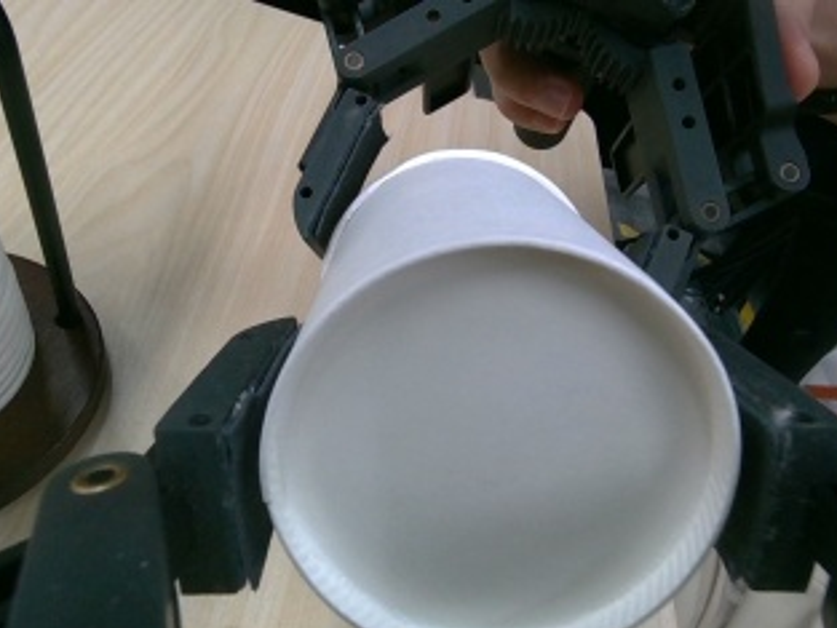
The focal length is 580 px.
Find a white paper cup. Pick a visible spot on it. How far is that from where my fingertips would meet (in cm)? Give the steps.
Where the fingertips would meet: pixel (467, 359), depth ≈ 11.4 cm
White paper cup: pixel (501, 447), depth ≈ 7.3 cm
Ahead = object depth − fingertip depth = 7.3 − 11.4 = -4.1 cm
Right of the fingertips ≈ 0.1 cm
Down from the fingertips ≈ 0.8 cm
Distance = √(ahead² + right² + down²) = √((-4.1)² + 0.1² + 0.8²) = 4.2 cm
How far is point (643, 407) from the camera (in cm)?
7.1
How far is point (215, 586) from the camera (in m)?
0.074
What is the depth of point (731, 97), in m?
0.150
